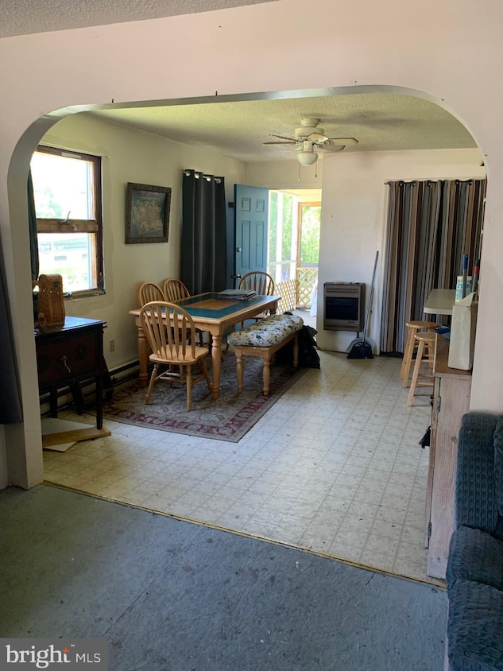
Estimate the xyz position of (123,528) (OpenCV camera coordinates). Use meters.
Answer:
(-0.60, 0.90, 2.43)

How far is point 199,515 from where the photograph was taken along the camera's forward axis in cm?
254

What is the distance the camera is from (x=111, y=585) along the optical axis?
2054mm

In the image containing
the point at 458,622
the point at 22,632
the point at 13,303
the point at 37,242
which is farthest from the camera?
the point at 37,242

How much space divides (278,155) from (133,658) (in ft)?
18.1

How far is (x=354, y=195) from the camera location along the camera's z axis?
5.77m

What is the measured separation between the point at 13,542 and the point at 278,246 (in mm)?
6832

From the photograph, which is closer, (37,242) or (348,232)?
(37,242)

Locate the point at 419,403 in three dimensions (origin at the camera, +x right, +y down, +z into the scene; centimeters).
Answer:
(138, 56, 427)

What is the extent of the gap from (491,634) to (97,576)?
4.96ft

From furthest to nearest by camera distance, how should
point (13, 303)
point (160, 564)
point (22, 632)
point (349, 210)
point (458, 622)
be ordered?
point (349, 210) → point (13, 303) → point (160, 564) → point (22, 632) → point (458, 622)

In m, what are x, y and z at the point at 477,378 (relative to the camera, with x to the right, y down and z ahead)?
(0.82, 0.16, 1.88)

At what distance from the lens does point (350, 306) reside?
5847mm

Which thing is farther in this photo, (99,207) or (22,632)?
(99,207)

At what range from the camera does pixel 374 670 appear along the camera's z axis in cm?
168

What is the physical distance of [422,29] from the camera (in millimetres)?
1735

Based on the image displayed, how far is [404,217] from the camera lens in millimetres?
5595

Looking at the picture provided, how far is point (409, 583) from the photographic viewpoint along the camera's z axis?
208 cm

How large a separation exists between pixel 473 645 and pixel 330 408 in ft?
9.68

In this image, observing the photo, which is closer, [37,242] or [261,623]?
[261,623]

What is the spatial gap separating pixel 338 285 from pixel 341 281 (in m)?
0.15

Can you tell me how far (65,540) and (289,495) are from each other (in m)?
1.12

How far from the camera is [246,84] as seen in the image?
196 centimetres
